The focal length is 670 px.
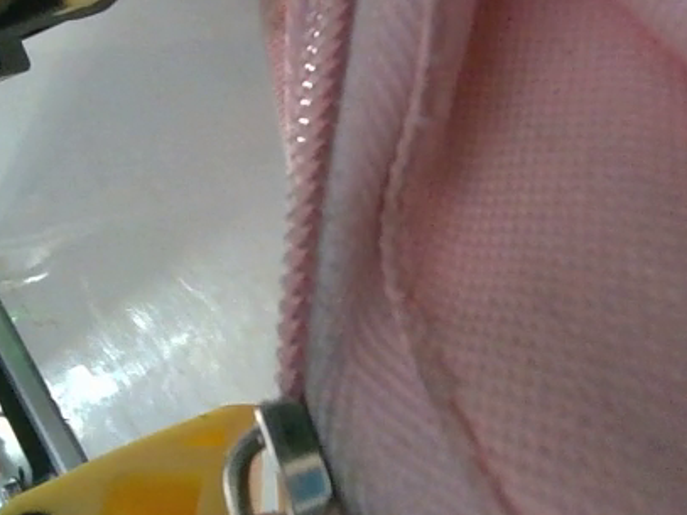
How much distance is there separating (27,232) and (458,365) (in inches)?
10.16

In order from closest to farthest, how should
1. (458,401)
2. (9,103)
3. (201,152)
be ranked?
1. (458,401)
2. (201,152)
3. (9,103)

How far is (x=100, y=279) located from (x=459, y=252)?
0.19 meters

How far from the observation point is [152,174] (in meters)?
0.20

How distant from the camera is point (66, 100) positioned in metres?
0.23

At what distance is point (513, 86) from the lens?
0.09m

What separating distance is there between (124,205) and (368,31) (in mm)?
158

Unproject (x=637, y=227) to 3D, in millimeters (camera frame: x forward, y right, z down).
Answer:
(77, 32, -4)

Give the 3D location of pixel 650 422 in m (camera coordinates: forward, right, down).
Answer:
(0.068, 0.029, 0.016)

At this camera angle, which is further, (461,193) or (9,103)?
(9,103)

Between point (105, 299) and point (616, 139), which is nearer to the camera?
point (616, 139)

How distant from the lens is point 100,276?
0.24 meters

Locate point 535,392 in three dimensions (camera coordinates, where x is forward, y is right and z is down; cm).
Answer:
(7.0, 1.9, 1.3)

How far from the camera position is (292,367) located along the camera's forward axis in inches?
3.19

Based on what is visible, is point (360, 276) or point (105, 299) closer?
point (360, 276)

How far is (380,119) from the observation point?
81 mm

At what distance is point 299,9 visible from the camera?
3.42 inches

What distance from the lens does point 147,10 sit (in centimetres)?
18.3

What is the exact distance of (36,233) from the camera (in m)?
0.27

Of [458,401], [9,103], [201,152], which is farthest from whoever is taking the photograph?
[9,103]

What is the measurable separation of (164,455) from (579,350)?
4.7 cm

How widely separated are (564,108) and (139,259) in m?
0.17

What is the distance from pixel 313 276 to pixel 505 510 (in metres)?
0.03
